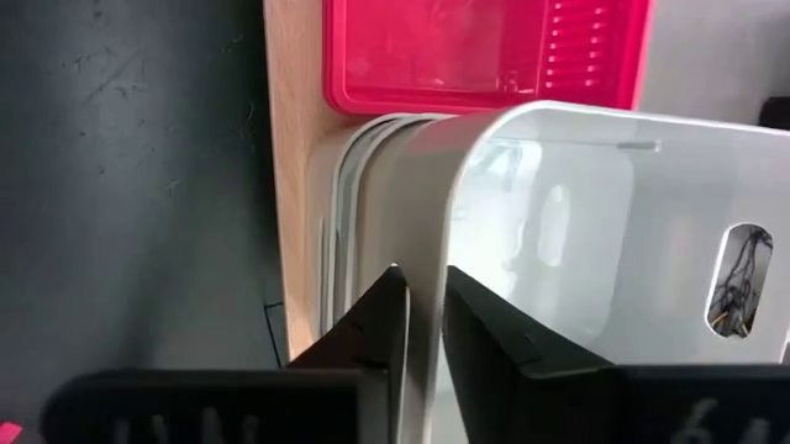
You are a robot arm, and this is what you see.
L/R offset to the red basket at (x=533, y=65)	8.0 centimetres right.
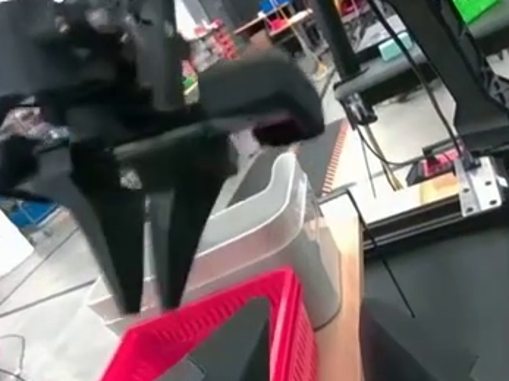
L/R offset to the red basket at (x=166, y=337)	9.8 centimetres left.
